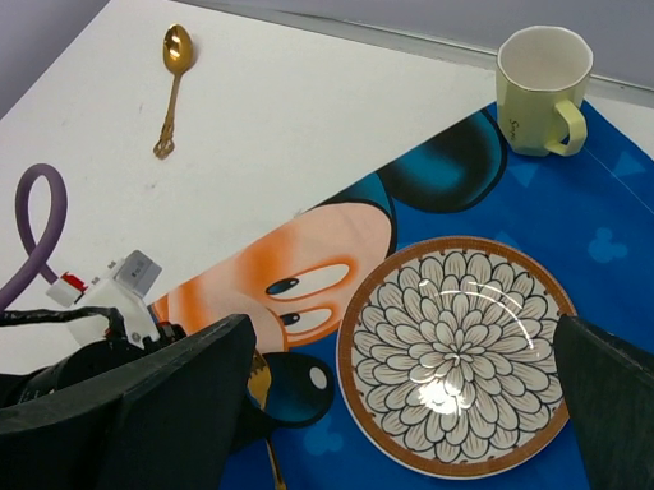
Prompt: Suppose you stand behind the camera facing the same way. Which shoulder, right or left, is the flower-patterned plate located at <448, 375> closer to?
Response: right

Prompt: If someone pokes the left side of the cup located at <546, 60> from the camera's perspective, does it slide closer or farther with respect to the gold spoon located at <179, 54>?
Response: farther

Prompt: If this photo were rotated 90 degrees clockwise, would the gold spoon located at <179, 54> be above or below the cup located at <546, 60>?
Response: above

